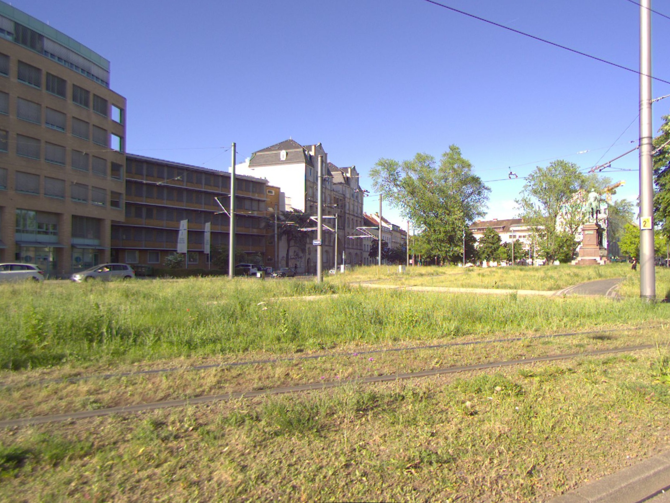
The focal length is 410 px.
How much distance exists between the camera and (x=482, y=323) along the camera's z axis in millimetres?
9115

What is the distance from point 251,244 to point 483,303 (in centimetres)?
6711

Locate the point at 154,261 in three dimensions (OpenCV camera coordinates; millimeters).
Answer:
(-26721, 1413, 63467)

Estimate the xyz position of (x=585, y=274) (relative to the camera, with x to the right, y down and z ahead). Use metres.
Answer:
(18.82, 1.64, 29.63)

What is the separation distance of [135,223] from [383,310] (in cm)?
5841

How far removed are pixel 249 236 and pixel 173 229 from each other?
44.5 ft

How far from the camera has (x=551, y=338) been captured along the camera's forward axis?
7555 millimetres

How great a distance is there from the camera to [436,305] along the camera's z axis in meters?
12.0

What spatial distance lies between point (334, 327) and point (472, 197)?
7037cm

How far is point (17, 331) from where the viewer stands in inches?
251

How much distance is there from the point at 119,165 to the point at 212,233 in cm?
1815

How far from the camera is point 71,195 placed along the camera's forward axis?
48478mm

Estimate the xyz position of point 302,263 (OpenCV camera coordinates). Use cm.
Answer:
(-604, 218, 7821)

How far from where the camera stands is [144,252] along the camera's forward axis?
205 feet

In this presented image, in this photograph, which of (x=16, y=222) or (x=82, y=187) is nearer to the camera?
(x=16, y=222)

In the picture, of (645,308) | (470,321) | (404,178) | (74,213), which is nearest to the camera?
(470,321)

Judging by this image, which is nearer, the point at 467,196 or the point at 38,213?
the point at 38,213

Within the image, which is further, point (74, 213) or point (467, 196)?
point (467, 196)

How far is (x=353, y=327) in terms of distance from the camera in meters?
8.23

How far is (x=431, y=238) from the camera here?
70.2 metres

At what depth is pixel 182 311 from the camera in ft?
28.8

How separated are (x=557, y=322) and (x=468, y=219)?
68.1 metres

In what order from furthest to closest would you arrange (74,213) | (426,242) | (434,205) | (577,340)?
(434,205) → (426,242) → (74,213) → (577,340)
